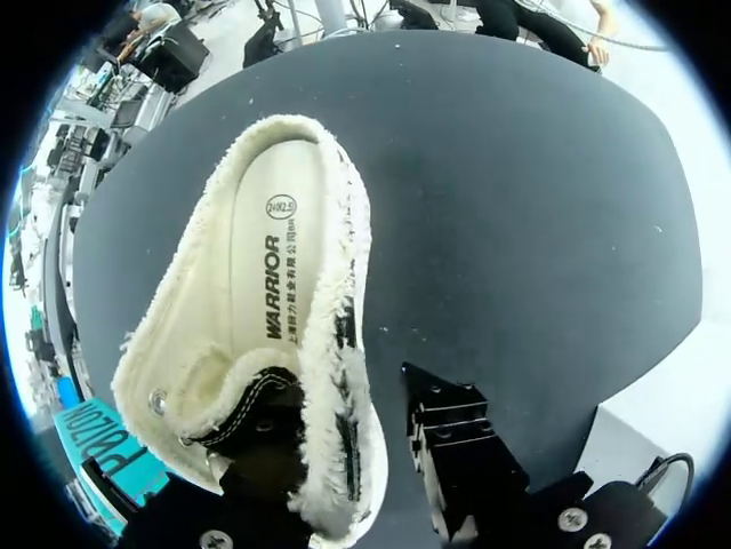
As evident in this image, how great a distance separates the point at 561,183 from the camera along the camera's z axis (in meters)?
0.118

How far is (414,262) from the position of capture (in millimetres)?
126

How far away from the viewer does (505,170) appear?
4.75 inches

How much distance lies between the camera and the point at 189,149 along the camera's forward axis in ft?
0.442

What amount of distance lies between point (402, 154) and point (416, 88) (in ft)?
0.193

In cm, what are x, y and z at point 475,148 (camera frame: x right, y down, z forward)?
(6.3, -8.1, 12.2)

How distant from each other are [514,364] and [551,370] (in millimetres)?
34

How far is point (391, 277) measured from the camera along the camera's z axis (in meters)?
0.127

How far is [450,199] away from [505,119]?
0.081 meters

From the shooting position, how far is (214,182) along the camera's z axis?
3.34 inches

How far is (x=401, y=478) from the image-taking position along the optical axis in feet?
0.431

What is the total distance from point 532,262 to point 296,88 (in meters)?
0.199

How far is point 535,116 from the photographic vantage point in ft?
0.385

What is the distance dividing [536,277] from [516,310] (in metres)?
0.024

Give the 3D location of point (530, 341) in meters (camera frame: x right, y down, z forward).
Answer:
(0.097, 0.037, 0.123)

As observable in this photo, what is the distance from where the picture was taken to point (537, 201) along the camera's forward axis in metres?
0.120

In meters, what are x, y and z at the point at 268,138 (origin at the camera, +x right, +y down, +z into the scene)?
(-0.046, -0.063, 0.086)

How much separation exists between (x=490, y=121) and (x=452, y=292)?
0.117 metres
